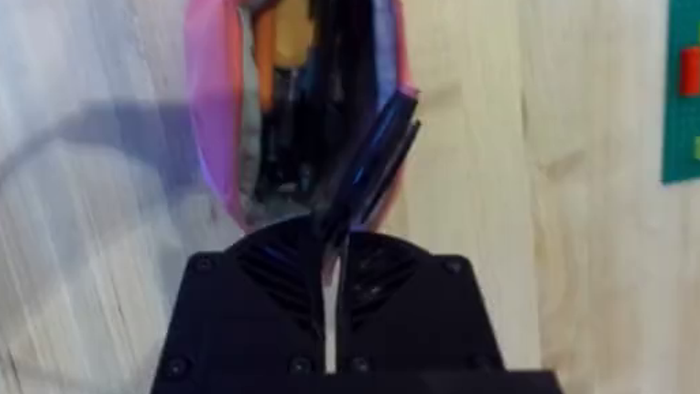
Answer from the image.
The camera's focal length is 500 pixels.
Input: How far is the bag at (218,115) from where the picture was taken, in inches?
Output: 8.0 inches
Input: From the bag at (218,115), how far is the spot at (651,340), in inches?
Output: 15.4 inches
Input: Determine whether the spot at (410,269) or the spot at (469,177) is closer to the camera.
Output: the spot at (410,269)
Input: How far away does the spot at (541,128) sit from the point where this was shot, in inches?
Output: 13.5 inches
Input: Where along the depth axis is the spot at (71,0), counting from the camera, in inches?
Output: 9.6 inches
Input: How much is the distance from the spot at (71,0) to the spot at (469,177), in inches?
Output: 9.9 inches
Input: Compute the depth of the spot at (682,175) in camera coordinates. Measure in inches.
Output: 15.2 inches
Input: In this picture, how far from the camera is the spot at (620,116), in inches?
Output: 14.2 inches
